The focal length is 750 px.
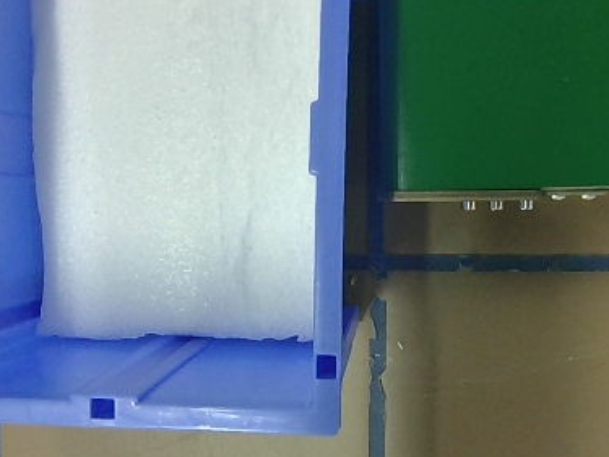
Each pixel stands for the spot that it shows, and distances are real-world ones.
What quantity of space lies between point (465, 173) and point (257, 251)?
5.00 inches

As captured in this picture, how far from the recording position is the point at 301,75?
0.415 m

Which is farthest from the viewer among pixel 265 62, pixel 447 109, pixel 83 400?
pixel 265 62

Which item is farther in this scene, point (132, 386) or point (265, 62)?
point (265, 62)

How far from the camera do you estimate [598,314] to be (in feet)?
1.396

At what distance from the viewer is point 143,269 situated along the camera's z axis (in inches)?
16.96

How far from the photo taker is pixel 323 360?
0.313 meters

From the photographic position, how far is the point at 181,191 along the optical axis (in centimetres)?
42.6

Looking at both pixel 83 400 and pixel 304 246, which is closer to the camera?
pixel 83 400

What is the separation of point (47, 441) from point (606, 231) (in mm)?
359

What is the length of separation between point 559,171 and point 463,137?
0.161 ft

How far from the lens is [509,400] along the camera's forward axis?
0.435 meters

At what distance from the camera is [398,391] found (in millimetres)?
443

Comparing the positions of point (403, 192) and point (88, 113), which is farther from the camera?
point (88, 113)

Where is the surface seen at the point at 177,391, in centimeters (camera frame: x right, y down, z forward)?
(-5.7, 7.4, 34.4)

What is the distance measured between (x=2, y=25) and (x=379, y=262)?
240mm

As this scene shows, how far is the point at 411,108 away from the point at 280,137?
84 mm

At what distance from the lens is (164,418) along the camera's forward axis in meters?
0.322

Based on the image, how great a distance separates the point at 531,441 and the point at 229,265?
0.678 feet

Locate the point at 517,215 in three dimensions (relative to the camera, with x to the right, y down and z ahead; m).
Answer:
(0.123, -0.008, 0.427)

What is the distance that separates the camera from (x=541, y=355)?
0.431 meters

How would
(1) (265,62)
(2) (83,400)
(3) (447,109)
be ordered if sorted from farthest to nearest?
(1) (265,62)
(3) (447,109)
(2) (83,400)

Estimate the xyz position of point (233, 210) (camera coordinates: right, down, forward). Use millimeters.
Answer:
(-39, -10, 423)
